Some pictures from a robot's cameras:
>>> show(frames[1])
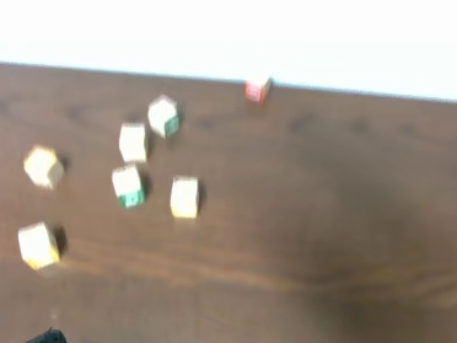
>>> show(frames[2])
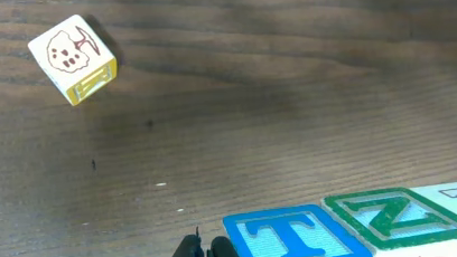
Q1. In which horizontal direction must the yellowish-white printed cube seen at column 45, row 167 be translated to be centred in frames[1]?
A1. right

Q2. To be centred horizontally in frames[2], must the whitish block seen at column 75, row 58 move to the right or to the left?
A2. right

